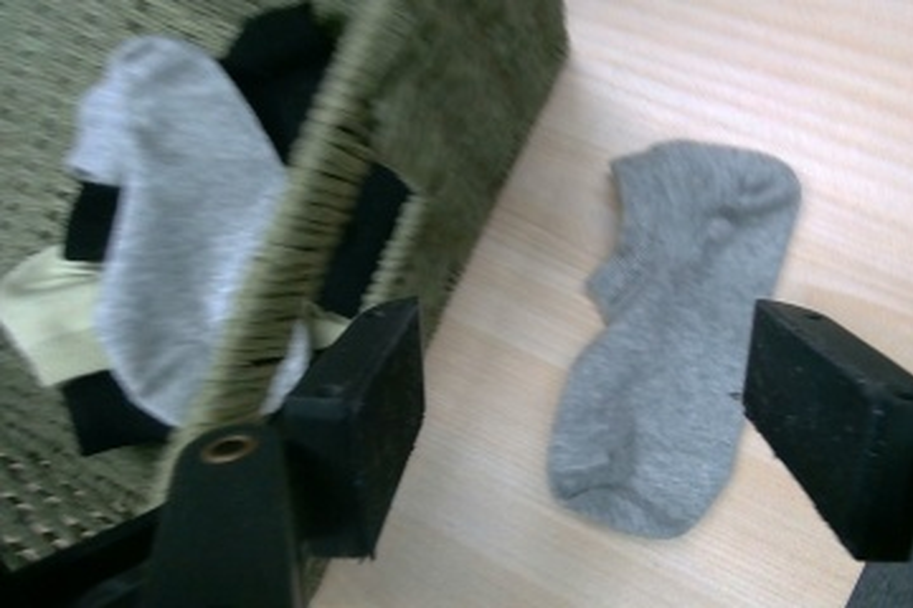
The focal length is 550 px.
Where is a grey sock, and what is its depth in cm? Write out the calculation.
Position in the image: (647, 429)
Opposite edges: (627, 529), (714, 147)
Span in pixels = √((714 − 627)² + (529 − 147)²) = 392 px
Actual span ≈ 14.8 cm
Depth = focal length × actual span / span in pixels = 550 × 14.8 / 392 = 20.8 cm
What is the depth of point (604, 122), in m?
0.218
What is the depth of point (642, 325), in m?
0.211
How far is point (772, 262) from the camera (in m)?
0.205
